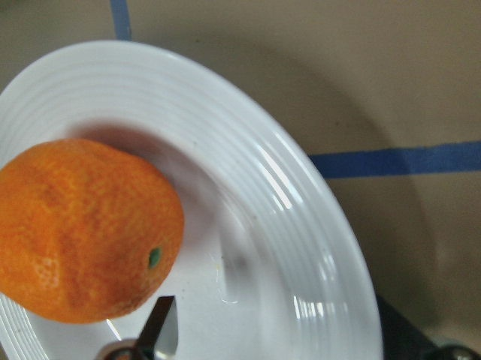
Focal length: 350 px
In the image, the sideways direction away from the orange at (92, 217) for the gripper is right.
Compared with the plate at (267, 280), the orange at (92, 217) sits to the left in the photo.
Gripper direction (vertical, image) to get closer to the plate at (267, 280): up.
The answer for where the plate at (267, 280) is vertically in the image relative to the orange at (92, 217) is down.
